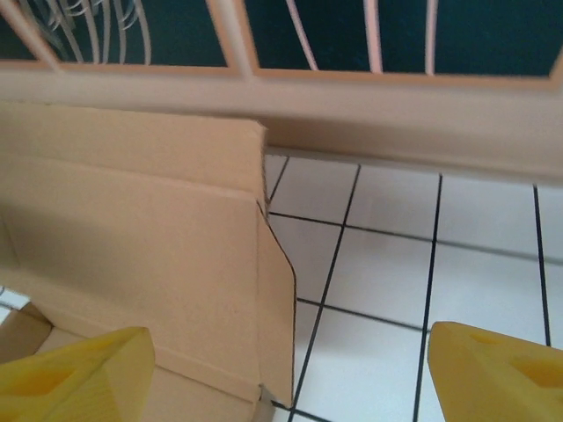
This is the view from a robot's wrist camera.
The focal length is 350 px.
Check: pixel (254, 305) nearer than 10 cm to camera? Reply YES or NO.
NO.
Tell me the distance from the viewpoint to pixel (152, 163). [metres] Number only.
0.223
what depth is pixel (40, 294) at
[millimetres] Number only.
352
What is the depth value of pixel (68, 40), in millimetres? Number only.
501
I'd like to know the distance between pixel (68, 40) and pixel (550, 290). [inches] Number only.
26.6
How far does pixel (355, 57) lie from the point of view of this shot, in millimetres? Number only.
378
